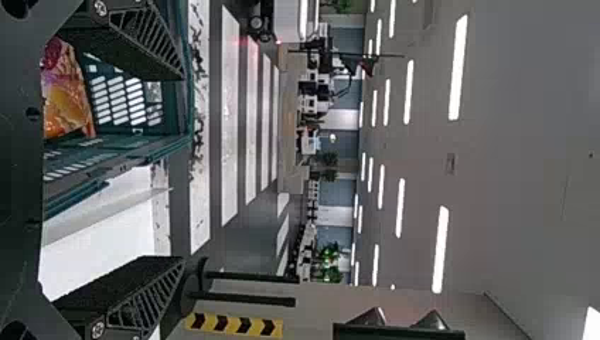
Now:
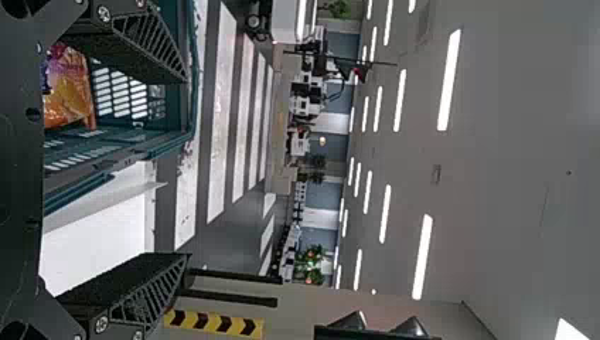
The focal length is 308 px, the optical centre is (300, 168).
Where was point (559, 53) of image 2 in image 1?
[574, 30]
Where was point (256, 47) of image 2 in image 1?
[261, 48]
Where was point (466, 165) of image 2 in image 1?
[480, 153]
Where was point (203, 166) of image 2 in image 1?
[214, 170]
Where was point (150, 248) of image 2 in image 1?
[166, 253]
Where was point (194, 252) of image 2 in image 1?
[211, 256]
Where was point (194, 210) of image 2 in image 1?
[208, 213]
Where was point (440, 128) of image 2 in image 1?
[452, 116]
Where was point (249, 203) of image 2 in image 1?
[263, 204]
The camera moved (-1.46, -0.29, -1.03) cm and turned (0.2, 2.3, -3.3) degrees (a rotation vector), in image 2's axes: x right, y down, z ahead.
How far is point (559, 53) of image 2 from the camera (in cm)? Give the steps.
Same point in image 1: (574, 30)
Lens distortion: small
Corrected for the turn = (574, 30) rotated by (-0.2, -2.3, 3.3) degrees = (559, 51)
Disparity in y = 51 − 53 = -2 px, too small to triangulate
Depth ≈ 216.6 cm
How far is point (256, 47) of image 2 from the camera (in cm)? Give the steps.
Same point in image 1: (261, 48)
Lens distortion: small
Corrected for the turn = (261, 48) rotated by (-0.2, -2.3, 3.3) degrees = (255, 46)
Disparity in x = 255 − 256 = -1 px, too small to triangulate
Depth ≈ 461.8 cm
